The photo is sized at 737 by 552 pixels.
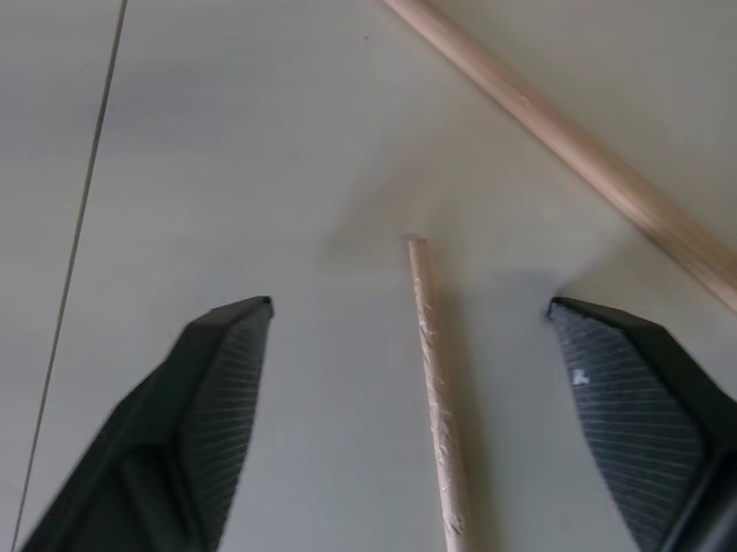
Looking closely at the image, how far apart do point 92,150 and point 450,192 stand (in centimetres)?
10.7

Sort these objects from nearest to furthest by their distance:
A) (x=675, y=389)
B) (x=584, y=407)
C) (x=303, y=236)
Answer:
1. (x=675, y=389)
2. (x=584, y=407)
3. (x=303, y=236)

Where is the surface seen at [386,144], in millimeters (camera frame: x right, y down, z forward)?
(4, -33, 113)

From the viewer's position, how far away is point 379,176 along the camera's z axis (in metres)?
0.113

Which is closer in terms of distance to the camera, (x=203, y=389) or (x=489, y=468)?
(x=203, y=389)

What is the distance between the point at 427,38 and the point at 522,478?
0.351ft

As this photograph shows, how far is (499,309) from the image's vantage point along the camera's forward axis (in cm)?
10.6

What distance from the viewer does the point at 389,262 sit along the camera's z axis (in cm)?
11.1

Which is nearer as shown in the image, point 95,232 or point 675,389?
point 675,389

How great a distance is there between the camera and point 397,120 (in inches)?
4.44

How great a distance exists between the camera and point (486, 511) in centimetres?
10.2

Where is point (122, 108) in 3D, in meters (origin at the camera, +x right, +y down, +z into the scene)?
(-0.073, -0.050, 0.133)

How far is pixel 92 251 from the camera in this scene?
5.26 inches

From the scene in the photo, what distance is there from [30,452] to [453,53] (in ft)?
0.554

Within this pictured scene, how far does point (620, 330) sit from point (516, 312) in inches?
1.22

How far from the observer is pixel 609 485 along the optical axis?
0.079m

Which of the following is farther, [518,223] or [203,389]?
[518,223]

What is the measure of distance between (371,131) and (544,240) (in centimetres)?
5.0

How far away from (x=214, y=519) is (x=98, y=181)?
108mm

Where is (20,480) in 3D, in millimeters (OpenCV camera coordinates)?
(-109, 64, 139)

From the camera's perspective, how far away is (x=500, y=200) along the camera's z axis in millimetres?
107

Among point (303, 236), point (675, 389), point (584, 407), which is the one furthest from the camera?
point (303, 236)

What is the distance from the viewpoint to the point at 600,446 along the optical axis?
0.082 m
